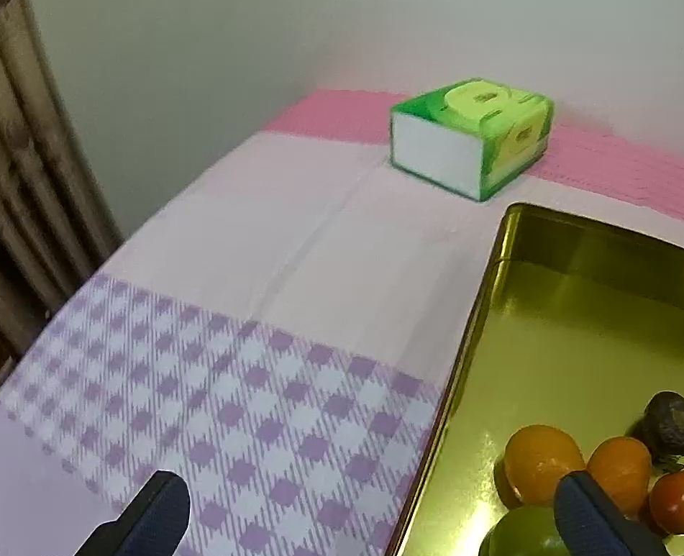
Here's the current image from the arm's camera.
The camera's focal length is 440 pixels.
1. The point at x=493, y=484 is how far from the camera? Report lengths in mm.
180
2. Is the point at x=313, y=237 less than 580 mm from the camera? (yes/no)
yes
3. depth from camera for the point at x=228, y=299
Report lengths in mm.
289
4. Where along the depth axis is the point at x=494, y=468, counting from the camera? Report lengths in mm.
185
